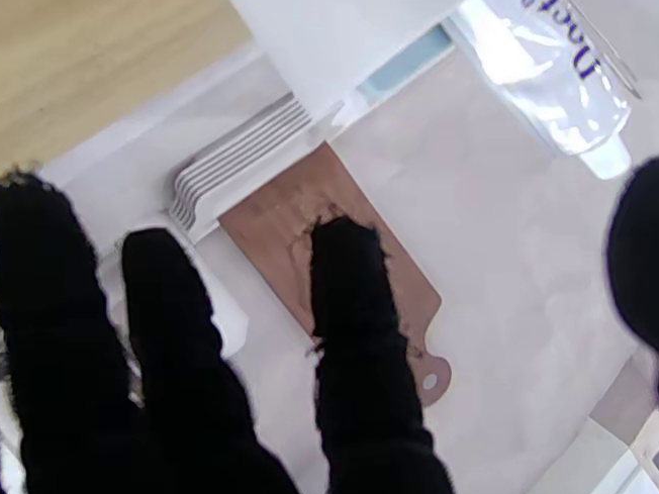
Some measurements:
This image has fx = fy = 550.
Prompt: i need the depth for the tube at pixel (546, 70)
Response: About 0.218 m.

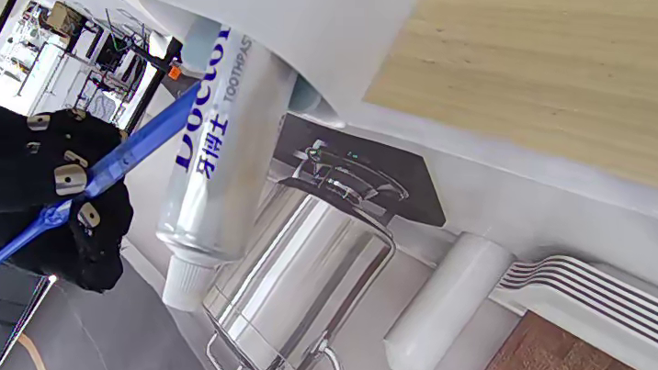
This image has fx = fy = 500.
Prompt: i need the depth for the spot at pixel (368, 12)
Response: About 0.196 m.

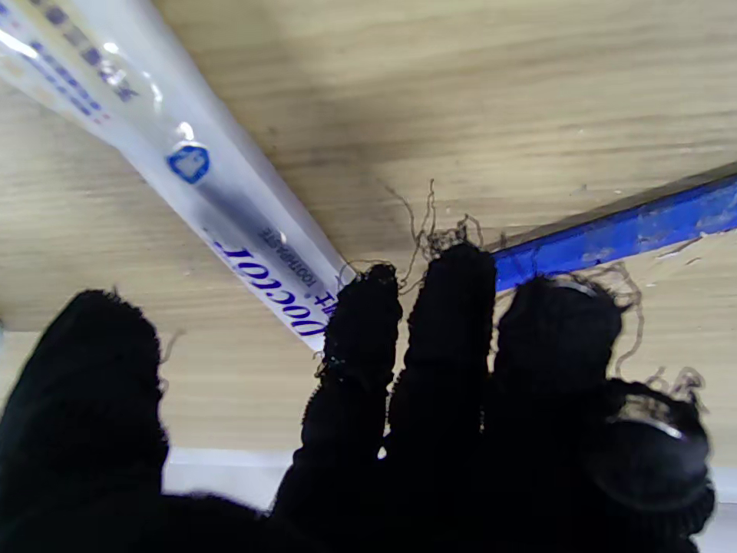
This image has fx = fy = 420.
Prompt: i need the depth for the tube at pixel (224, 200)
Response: About 0.115 m.

